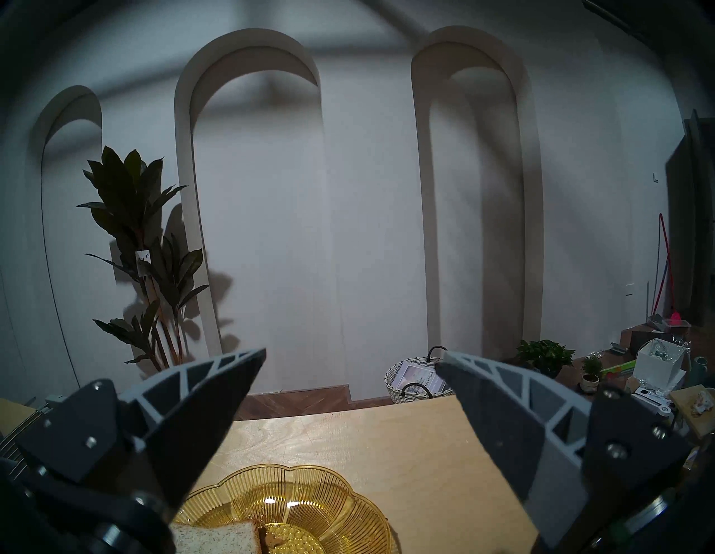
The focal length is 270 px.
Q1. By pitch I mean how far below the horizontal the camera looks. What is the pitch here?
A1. 12°

